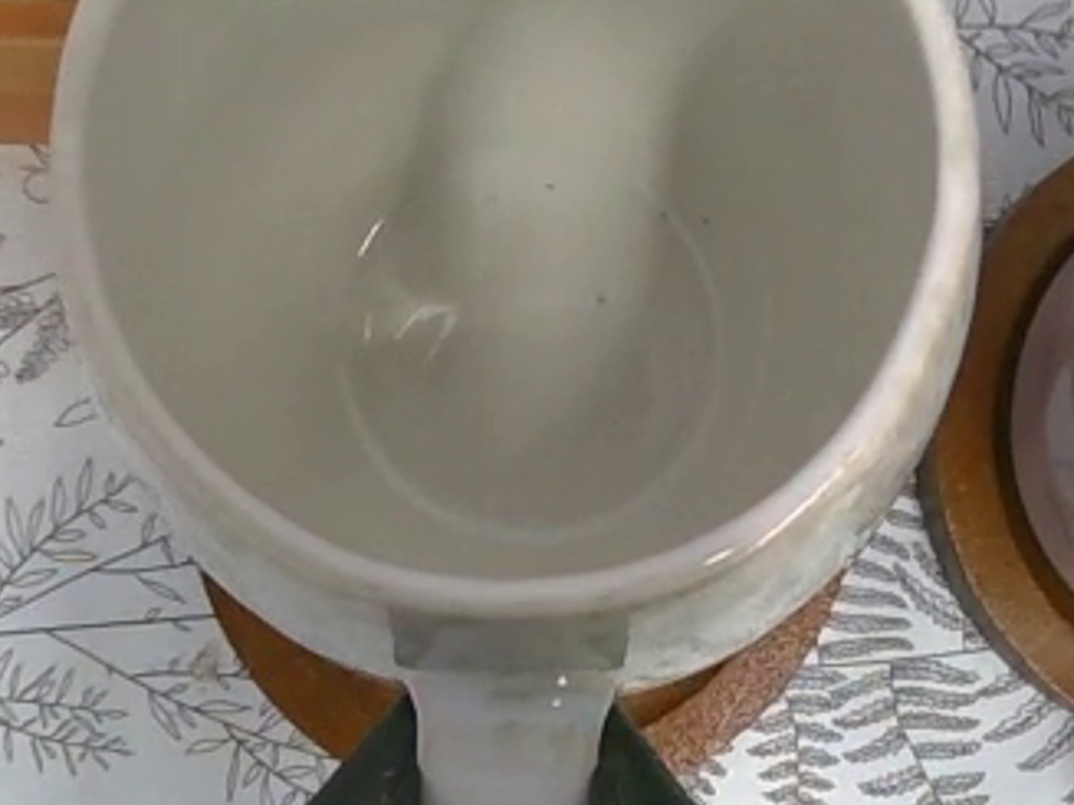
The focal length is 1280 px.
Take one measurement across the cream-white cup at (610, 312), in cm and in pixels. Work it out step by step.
Real size ≈ 7.5 cm
Edge pixels: (195, 528), (971, 126)
Apparent size = sqrt((971 - 195)^2 + (528 - 126)^2) = 874 px
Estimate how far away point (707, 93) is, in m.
0.14
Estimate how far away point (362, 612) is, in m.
0.11
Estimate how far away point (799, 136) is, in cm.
13.0
